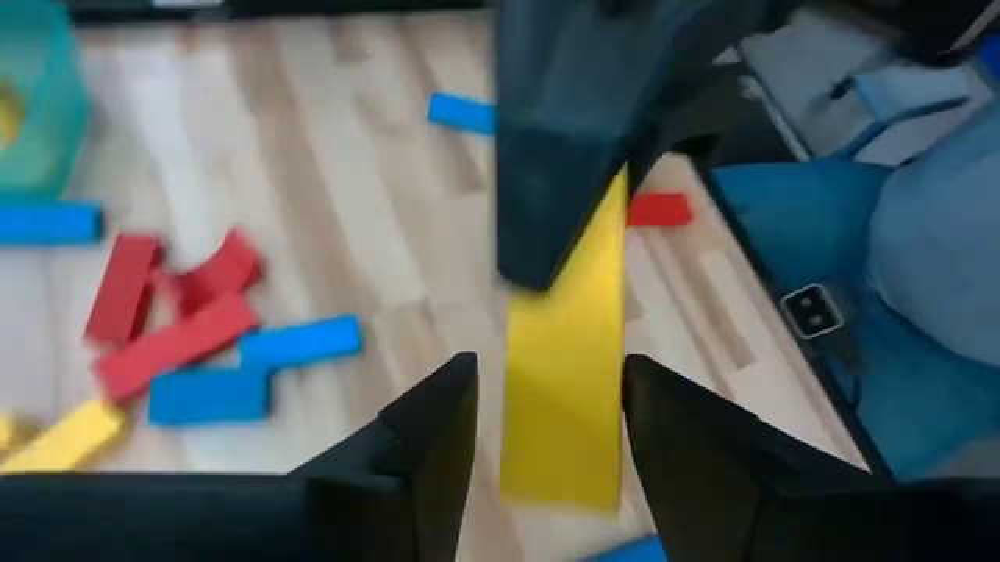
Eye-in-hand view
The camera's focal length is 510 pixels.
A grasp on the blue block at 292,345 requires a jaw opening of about 26 millimeters.
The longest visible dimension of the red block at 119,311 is 72 millimeters.
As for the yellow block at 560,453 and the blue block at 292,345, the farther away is the blue block.
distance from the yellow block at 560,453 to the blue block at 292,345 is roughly 269 millimeters
